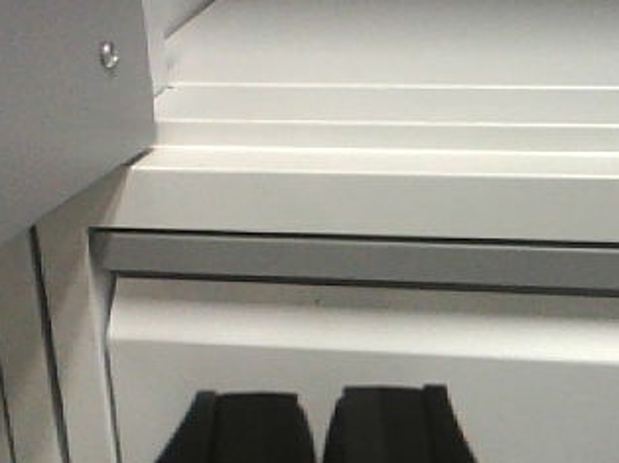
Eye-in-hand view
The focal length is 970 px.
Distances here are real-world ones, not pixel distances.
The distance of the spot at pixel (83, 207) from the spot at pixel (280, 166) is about 0.073 metres.
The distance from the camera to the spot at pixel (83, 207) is 0.347 metres.
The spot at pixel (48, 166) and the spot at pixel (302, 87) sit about 0.152 metres from each other.
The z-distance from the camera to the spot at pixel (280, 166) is 0.335 metres.
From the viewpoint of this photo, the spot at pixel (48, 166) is 0.280 metres away.
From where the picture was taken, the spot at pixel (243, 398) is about 0.114 metres away.
